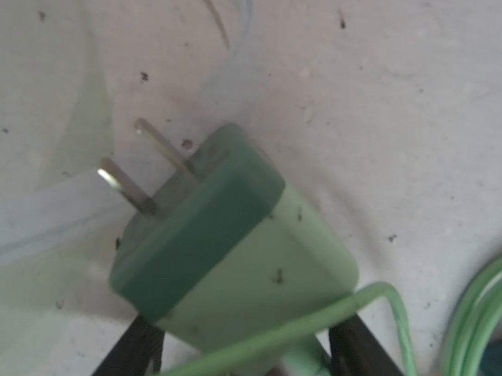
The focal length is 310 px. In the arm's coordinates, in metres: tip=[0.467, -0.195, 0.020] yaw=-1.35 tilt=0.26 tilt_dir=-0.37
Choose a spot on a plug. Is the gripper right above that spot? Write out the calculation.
Plug: pixel (232, 259)
Where the gripper would land: (241, 304)
Gap right in the picture ≈ -0.006 m
Gap up in the picture ≈ 0.035 m
Picture right, in the arm's axes = (cos(yaw), sin(yaw)) = (cos(-1.35), sin(-1.35)) = (0.219, -0.976)
Picture up, in the arm's axes = (-sin(yaw), cos(yaw)) = (0.976, 0.219)
Move = gap right × picture right + gap up × picture up = -0.006 × (0.219, -0.976) + 0.035 × (0.976, 0.219) = (0.033, 0.014) m
Goal = tip + move = (0.467, -0.195) + (0.033, 0.014) = (0.500, -0.181) m
Distance to move = √(0.033² + 0.014²) = 0.036 m
Lined up (within 0.02 m)? 0.036 ≥ 0.02, so no
